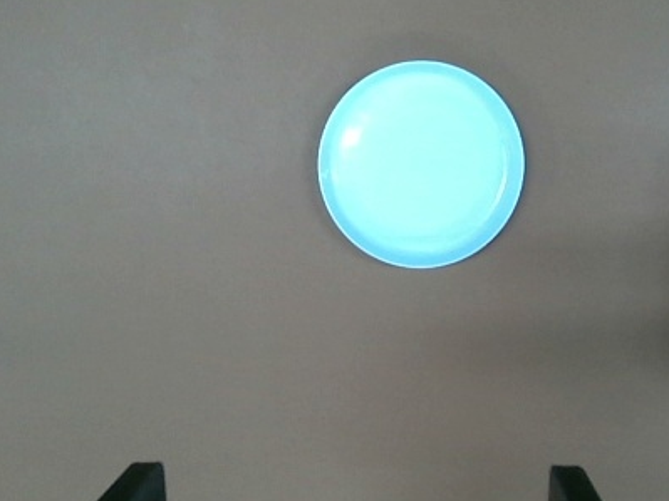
Planning a pinch grasp on the blue plate: how wide is it? Don't use digits.
Answer: Nineteen centimetres.
From this vantage point, how far off is the blue plate? Don't use digits.
Answer: Sixty centimetres.
